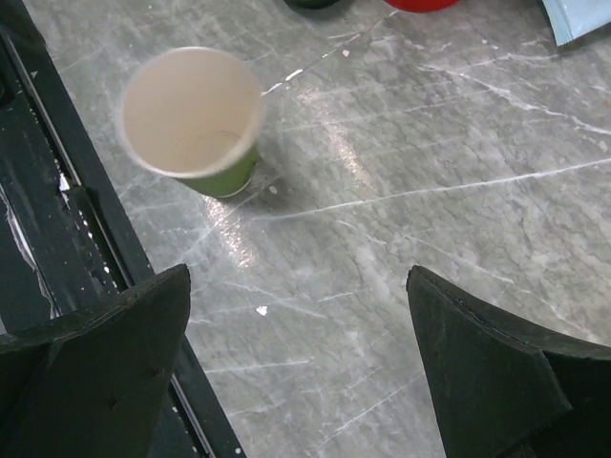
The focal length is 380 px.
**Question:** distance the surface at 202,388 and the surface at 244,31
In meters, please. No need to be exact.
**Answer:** 0.34 m

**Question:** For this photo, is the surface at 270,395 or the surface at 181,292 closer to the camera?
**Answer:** the surface at 181,292

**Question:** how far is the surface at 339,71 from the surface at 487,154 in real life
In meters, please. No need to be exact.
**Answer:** 0.15 m

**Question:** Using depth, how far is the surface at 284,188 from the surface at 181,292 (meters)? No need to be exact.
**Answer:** 0.21 m

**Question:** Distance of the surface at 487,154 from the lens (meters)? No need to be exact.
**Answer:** 0.32 m

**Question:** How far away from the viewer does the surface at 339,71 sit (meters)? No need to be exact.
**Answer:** 0.34 m

